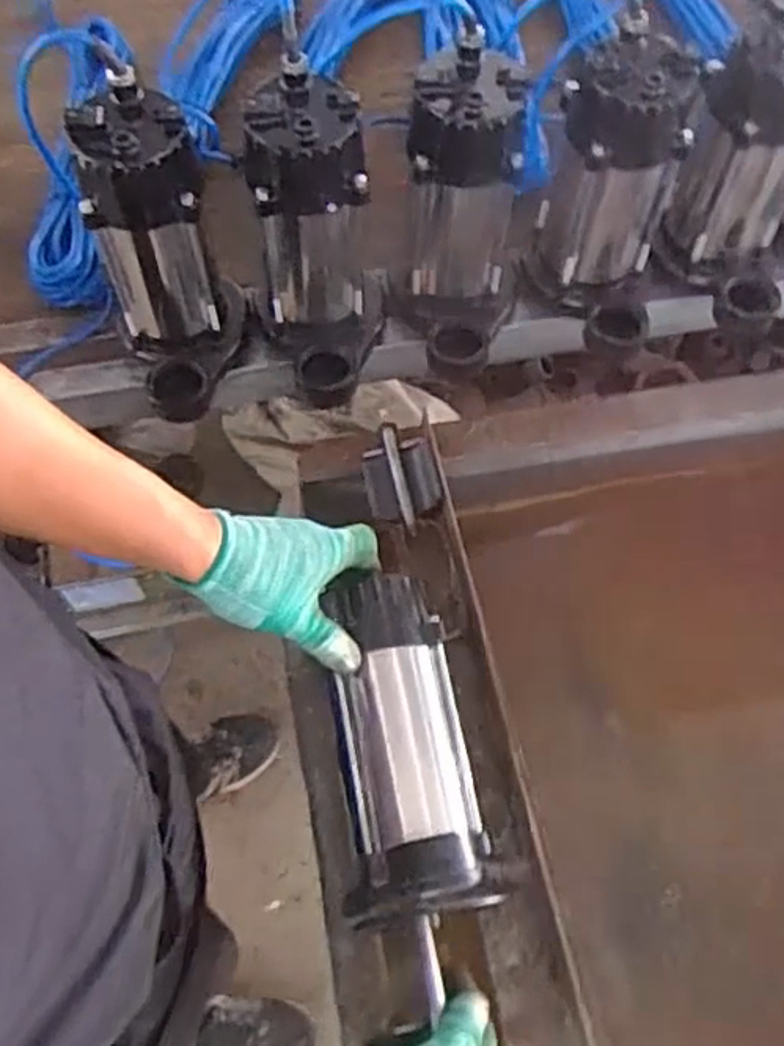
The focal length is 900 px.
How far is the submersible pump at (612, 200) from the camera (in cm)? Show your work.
Edges: (650, 16), (584, 339)
True size ≈ 28.5 cm
Apparent size = √((650 − 584)² + (339 − 16)²) = 330 px
Distance from the camera = focal length × true size ÷ apparent size = 900 × 28.5 ÷ 330 = 77.7 cm
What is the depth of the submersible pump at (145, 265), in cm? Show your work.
Edges: (107, 68), (212, 400)
True size ≈ 28.7 cm
Apparent size = √((212 − 107)² + (400 − 68)²) = 348 px
Distance from the camera = focal length × true size ÷ apparent size = 900 × 28.7 ÷ 348 = 74.2 cm
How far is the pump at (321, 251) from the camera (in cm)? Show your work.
Edges: (290, 53), (333, 408)
True size ≈ 30.1 cm
Apparent size = √((333 − 290)² + (408 − 53)²) = 358 px
Distance from the camera = focal length × true size ÷ apparent size = 900 × 30.1 ÷ 358 = 75.7 cm
